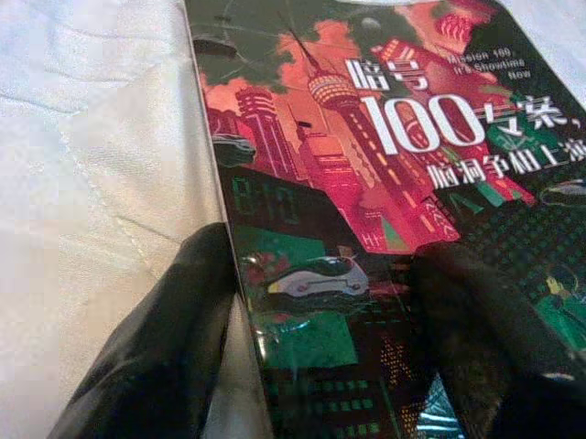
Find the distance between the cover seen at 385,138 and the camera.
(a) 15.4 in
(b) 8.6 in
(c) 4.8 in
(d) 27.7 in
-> (c)
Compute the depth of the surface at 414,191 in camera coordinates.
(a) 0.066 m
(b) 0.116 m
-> (b)
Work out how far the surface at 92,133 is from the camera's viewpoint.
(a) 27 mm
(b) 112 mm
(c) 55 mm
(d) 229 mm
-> (b)
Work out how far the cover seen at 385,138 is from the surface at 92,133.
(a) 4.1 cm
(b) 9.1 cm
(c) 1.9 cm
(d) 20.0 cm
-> (b)
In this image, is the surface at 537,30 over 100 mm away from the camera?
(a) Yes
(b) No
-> (a)
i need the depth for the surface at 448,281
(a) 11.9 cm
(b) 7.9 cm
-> (b)
